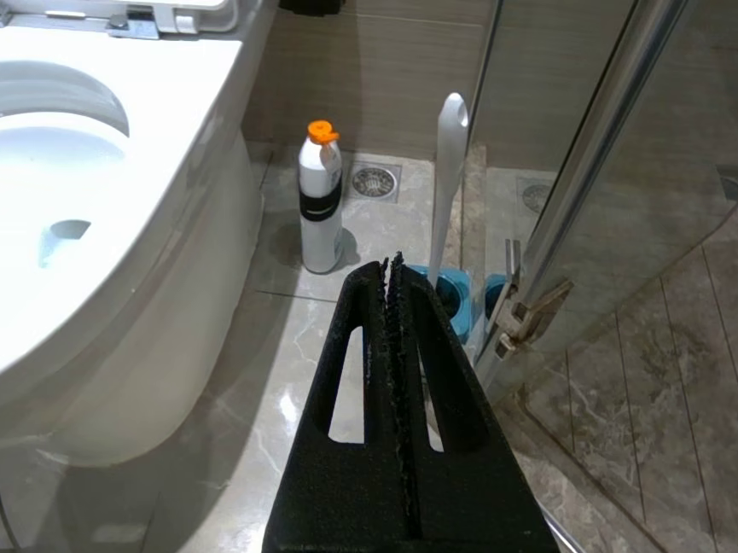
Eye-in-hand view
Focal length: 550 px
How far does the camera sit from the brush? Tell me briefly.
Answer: Relative to the camera, the brush sits at a depth of 51.0 centimeters.
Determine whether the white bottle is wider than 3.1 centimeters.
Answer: Yes
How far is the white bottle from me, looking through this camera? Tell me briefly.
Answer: Relative to the camera, the white bottle sits at a depth of 79.2 centimeters.
